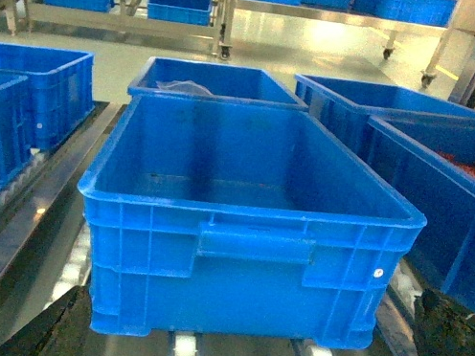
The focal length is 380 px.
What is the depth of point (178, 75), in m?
1.149
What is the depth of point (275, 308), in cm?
39.2
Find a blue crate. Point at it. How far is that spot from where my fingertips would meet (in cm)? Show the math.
Where the fingertips would meet: pixel (236, 277), depth ~ 10.1 cm
Blue crate: pixel (237, 222), depth ~ 33.4 cm
Forward = object depth - fingertip depth = 33.4 - 10.1 = 23.3 cm
Right of the fingertips ~ 2.2 cm
Down from the fingertips ~ 0.5 cm
Straight-line distance = sqrt(forward**2 + right**2 + down**2) = sqrt(23.3**2 + 2.2**2 + 0.5**2) = 23.4 cm
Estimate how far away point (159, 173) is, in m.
0.789
